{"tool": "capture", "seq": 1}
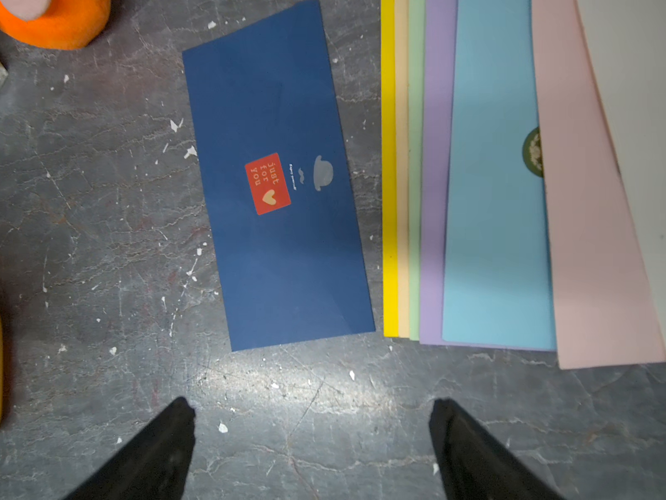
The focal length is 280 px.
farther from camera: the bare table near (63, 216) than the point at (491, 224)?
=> Yes
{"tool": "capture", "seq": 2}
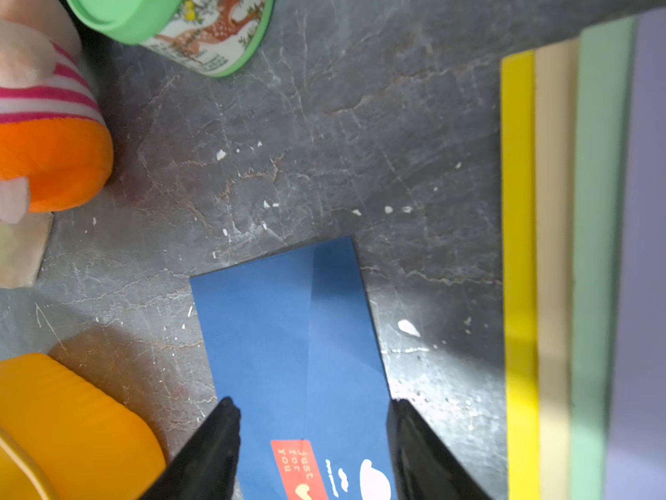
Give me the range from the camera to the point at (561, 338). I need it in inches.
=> 3.8
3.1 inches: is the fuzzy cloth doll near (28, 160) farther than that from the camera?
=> Yes
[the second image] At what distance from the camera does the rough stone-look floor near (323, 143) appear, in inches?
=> 4.9
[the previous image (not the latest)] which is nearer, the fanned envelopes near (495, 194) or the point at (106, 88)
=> fanned envelopes near (495, 194)
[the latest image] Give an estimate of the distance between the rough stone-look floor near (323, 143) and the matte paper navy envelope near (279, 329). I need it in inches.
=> 3.5
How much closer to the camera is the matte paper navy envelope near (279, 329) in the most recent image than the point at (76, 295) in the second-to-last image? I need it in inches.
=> 3.3
